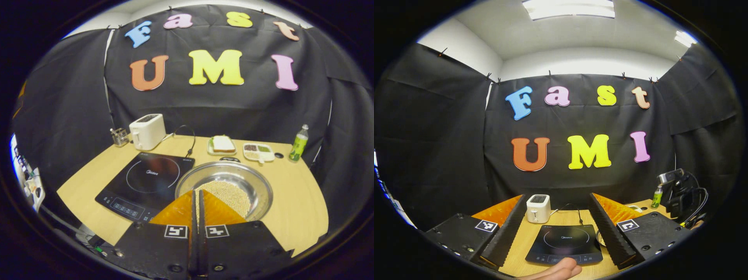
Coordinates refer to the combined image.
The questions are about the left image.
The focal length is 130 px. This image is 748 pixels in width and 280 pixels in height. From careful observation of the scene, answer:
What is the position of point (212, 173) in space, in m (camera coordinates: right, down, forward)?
(0.088, 0.135, 0.416)

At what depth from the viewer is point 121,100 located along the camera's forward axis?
848 mm

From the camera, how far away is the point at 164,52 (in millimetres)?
682

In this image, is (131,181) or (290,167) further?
(290,167)

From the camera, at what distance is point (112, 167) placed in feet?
1.663

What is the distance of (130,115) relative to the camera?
918 millimetres

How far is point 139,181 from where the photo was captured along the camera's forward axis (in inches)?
15.00

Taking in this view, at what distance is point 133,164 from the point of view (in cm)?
46.2

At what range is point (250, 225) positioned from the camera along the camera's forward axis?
0.058m

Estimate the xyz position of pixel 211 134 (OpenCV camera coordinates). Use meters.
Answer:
(0.182, -0.048, 0.910)

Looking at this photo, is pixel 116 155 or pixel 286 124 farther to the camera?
pixel 286 124

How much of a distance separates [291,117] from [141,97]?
3.662 feet

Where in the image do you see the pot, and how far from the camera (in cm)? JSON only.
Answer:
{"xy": [226, 190], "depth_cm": 37.4}

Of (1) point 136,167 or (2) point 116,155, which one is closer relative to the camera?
(1) point 136,167

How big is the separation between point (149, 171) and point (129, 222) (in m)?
0.221

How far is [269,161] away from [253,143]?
17.4 cm

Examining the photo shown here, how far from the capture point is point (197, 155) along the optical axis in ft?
1.990

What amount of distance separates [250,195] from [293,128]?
2.392 feet
